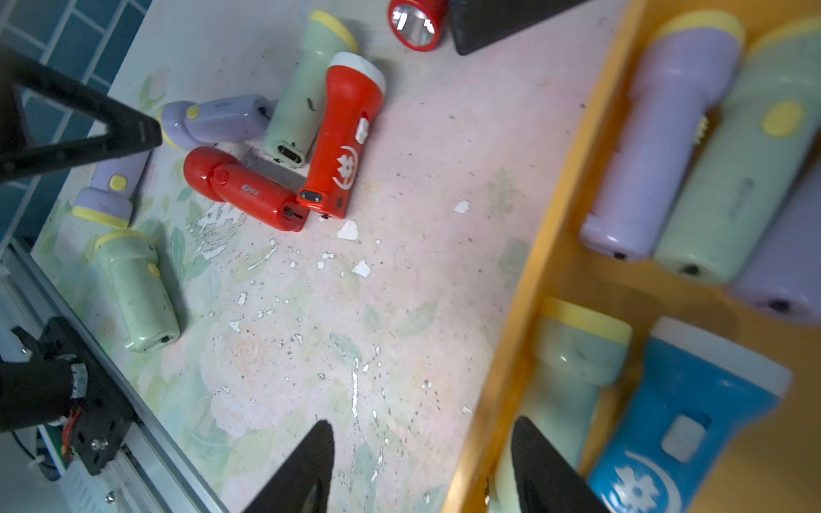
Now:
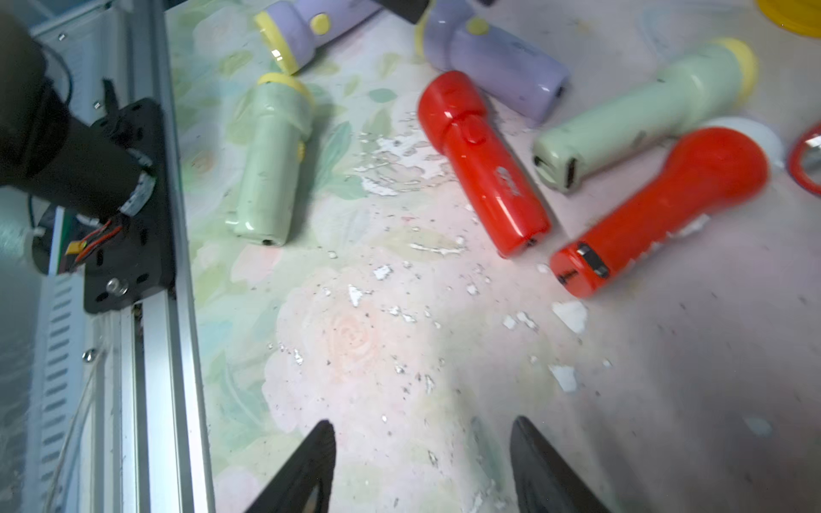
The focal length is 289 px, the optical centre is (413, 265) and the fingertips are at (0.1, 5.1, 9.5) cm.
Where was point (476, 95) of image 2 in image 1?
[216, 153]
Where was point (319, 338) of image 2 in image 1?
[230, 368]
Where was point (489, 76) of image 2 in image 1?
[221, 133]
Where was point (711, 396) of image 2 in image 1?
[434, 211]
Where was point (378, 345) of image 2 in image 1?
[262, 342]
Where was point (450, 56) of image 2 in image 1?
[195, 138]
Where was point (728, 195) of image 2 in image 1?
[364, 99]
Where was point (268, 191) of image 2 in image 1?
[140, 309]
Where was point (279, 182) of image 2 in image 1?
[145, 299]
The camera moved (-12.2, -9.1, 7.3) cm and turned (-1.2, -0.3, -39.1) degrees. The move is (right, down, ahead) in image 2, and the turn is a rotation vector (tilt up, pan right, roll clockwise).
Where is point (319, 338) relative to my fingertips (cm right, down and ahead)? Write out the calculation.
Same point in image 1: (230, 368)
Lens distortion: small
With the camera's turn undone = (230, 368) rotated by (1.2, 0.3, 39.1) degrees = (211, 225)
Shift in y = 225 - 338 = -113 px
Pixels from centre = 225 - 265 = -40 px
Depth = (focal length * move down - pixels from centre * move ahead) / shift = (289 * (-9.1) - (-40) * 7.3) / (-113) = (-2629.9 - (-292)) / (-113) = -2337.9 / (-113) = 20.7 cm
Right of the camera ≈ -6.8 cm
Down from the camera ≈ 4.9 cm
Offset = (right, down, depth) - fingertips = (-6.8, 4.9, 20.7) - (0.1, 5.1, 9.5) = (-6.9, -0.2, 11.2) cm
Would the fingertips close on that exact spot? no
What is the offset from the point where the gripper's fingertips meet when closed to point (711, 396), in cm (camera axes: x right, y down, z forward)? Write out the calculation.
Same point in image 1: (434, 211)
Lens distortion: small
With the camera's turn undone = (434, 211) rotated by (1.2, 0.3, 39.1) degrees = (467, 231)
Shift in x = 467 - 711 = -244 px
Pixels from centre = 467 - 413 = 54 px
Depth = (focal length * move right - pixels from centre * move ahead) / shift = (289 * (-12.2) - 54 * 7.3) / (-244) = (-3525.8 - 394.2) / (-244) = -3920 / (-244) = 16.1 cm
Right of the camera ≈ 16.7 cm
Down from the camera ≈ 6.8 cm
Offset = (right, down, depth) - fingertips = (16.7, 6.8, 16.1) - (0.1, 5.1, 9.5) = (16.6, 1.7, 6.6) cm
Would the fingertips close on that exact spot? no
